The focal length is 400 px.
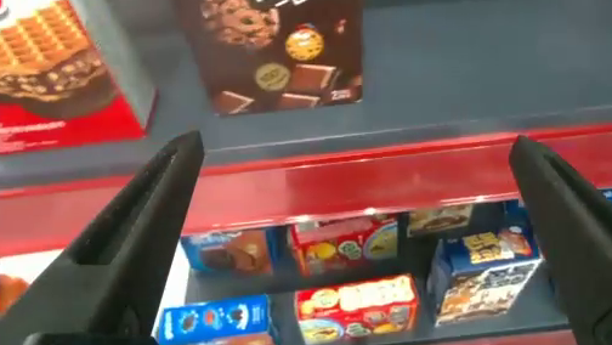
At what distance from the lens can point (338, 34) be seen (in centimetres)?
17.6

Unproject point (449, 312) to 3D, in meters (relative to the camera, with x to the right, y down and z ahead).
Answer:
(0.159, 0.154, 0.431)

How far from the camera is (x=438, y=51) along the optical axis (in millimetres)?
225

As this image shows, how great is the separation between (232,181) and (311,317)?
0.264 m

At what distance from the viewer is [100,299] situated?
73 mm

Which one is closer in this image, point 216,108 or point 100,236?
point 100,236

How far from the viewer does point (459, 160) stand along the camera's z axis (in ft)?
0.622

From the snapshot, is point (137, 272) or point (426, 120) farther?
point (426, 120)

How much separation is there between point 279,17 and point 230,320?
0.332 meters

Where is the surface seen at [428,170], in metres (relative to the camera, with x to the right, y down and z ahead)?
(0.060, -0.001, 0.191)

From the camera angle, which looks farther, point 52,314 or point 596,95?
point 596,95

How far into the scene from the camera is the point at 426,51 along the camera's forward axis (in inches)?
8.90

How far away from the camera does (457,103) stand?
19.8cm

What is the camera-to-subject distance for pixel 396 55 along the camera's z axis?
227mm

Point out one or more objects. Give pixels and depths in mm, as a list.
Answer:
- brown cookie box (270, 27): 172 mm
- red wafer box (33, 57): 170 mm

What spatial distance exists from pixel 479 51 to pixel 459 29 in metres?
0.023

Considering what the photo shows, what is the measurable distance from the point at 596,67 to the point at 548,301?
0.354 metres

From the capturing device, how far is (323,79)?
19.5cm
